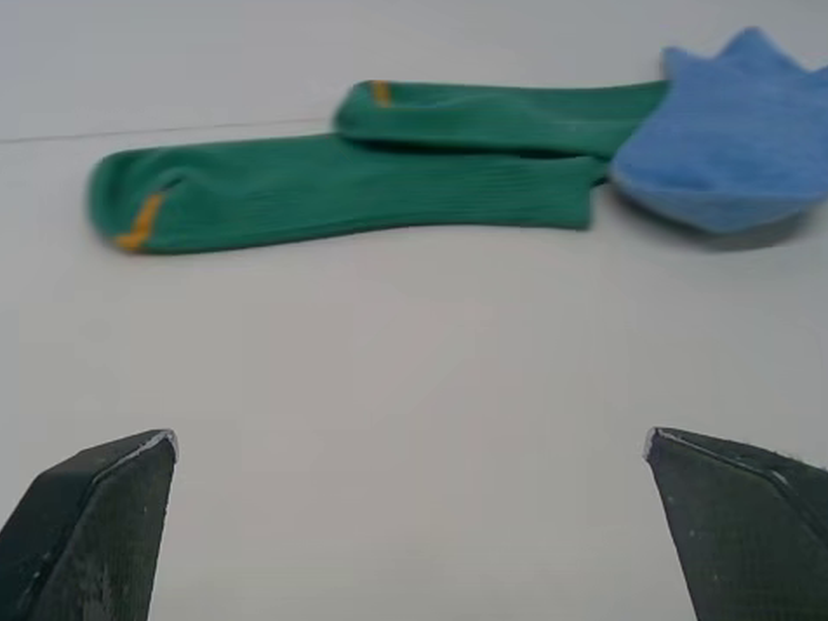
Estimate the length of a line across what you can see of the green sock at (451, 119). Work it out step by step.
True span ~ 15.0 cm
Edge pixels: (336, 119), (642, 120)
Span in the image = sqrt((642 - 336)**2 + (120 - 119)**2) = 306 px
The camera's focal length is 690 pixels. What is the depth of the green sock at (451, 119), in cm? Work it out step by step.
Distance = focal length * true span / span in the image = 690 * 15.0 / 306 = 33.8 cm
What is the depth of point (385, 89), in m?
0.335
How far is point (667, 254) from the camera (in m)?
0.259
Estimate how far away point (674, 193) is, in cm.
25.5
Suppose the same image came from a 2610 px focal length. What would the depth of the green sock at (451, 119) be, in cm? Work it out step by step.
Distance = focal length * true span / span in the image = 2610 * 15.0 / 306 = 127.9 cm
